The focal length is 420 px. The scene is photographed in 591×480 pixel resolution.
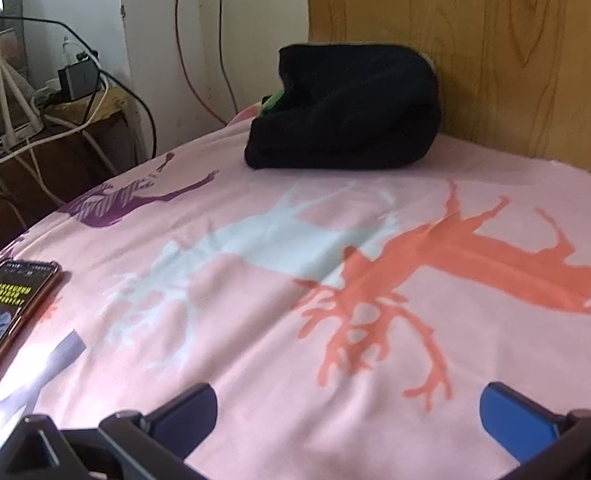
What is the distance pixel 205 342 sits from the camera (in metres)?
0.202

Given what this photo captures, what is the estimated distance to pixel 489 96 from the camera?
364mm

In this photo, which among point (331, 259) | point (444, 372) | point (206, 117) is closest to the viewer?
point (444, 372)

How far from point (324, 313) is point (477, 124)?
0.288m

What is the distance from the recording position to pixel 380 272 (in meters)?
0.236

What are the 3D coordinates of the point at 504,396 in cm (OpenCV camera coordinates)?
(6.0, 4.5, 10.7)

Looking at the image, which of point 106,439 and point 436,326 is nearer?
point 106,439

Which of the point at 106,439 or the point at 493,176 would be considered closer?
the point at 106,439

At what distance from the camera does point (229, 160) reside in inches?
15.66

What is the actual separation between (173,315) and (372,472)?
0.437ft

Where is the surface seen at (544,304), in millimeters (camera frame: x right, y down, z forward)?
(133, 32, 198)

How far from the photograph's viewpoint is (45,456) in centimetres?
7.5

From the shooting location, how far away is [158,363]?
7.61 inches

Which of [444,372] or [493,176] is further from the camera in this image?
[493,176]

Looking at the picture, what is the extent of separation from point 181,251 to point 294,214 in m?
0.083

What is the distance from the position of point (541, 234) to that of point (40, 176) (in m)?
0.544

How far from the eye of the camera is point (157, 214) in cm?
32.1

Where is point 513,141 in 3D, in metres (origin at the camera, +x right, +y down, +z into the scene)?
(0.211, -0.104, 0.376)

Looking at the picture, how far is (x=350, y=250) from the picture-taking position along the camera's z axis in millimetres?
256

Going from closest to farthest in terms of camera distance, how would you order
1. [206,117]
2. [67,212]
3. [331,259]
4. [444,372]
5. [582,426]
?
[582,426] → [444,372] → [331,259] → [67,212] → [206,117]

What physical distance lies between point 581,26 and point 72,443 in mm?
430

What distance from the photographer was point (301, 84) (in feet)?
1.256

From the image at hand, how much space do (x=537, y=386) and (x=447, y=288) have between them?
0.249ft
